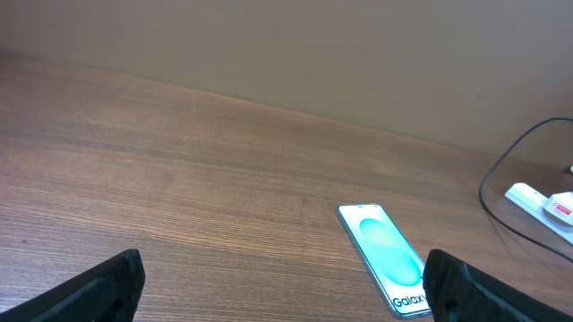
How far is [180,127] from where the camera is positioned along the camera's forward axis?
45.2cm

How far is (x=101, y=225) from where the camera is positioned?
0.892 ft

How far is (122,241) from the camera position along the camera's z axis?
0.265 metres

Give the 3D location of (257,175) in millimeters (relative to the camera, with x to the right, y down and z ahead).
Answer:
(-40, 19, 397)

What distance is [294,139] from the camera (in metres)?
0.512

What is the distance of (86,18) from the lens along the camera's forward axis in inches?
20.11

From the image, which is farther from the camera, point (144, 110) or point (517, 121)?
point (517, 121)

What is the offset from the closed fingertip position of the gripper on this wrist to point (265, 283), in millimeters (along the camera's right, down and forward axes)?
(-19, 78, 169)

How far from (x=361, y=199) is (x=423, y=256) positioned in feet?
0.347

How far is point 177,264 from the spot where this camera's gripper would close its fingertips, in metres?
0.199

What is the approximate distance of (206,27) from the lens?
52.4cm

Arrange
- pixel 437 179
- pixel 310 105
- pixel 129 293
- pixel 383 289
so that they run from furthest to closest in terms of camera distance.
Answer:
pixel 310 105, pixel 437 179, pixel 383 289, pixel 129 293

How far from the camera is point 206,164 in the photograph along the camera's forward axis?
39.2 centimetres

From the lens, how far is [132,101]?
481 mm

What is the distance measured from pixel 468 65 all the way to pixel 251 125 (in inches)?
17.56

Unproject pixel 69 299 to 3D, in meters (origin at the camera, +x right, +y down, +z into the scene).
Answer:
(-0.048, 0.030, 0.063)

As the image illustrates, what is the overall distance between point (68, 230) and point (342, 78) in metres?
0.501

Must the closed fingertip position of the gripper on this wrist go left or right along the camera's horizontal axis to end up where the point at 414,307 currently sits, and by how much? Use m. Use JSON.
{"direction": "right", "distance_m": 0.122}

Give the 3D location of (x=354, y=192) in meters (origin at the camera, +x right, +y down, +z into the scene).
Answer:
(0.099, 0.044, 0.421)

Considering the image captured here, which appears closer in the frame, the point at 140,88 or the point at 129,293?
the point at 129,293

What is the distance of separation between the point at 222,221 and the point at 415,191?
316 mm

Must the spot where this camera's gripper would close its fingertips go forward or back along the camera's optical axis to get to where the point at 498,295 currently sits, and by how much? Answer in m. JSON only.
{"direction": "back", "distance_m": 0.031}

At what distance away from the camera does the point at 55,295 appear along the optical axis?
6.3 cm

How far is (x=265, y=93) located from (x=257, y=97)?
0.019 m

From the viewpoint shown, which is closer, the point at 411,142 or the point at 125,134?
the point at 125,134

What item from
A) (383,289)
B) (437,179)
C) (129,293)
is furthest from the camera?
(437,179)

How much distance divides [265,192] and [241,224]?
0.065m
